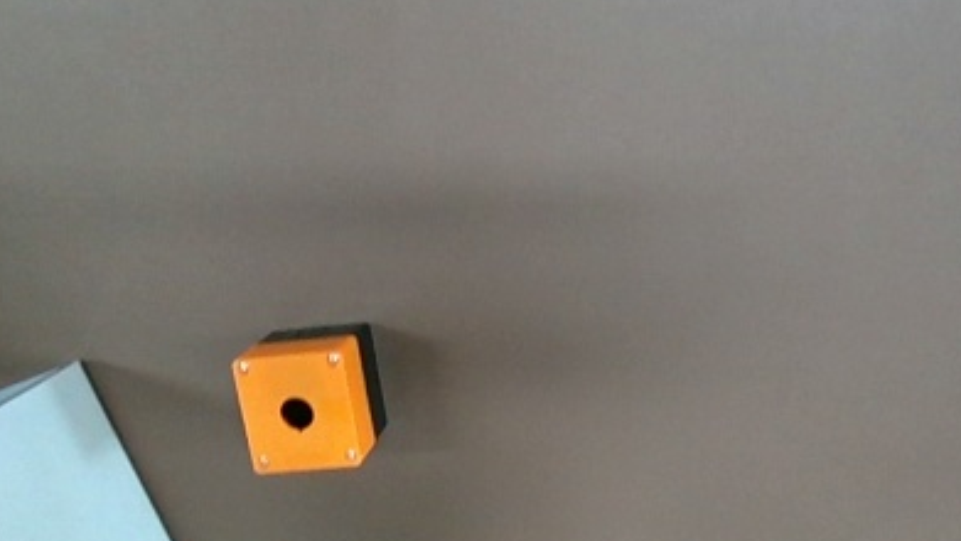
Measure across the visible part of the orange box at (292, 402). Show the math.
True span: about 8.7 cm
Edges: (242, 411), (380, 388)
Span in the image = sqrt((380 - 242)^2 + (411 - 388)^2) = 140 px
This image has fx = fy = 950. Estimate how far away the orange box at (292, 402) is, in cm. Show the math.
Depth = focal length * true span / span in the image = 950 * 8.7 / 140 = 59.0 cm
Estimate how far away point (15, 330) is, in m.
0.664
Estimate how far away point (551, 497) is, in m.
0.674
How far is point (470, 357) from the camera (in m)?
0.652
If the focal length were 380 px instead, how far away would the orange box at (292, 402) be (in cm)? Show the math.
Depth = focal length * true span / span in the image = 380 * 8.7 / 140 = 23.6 cm
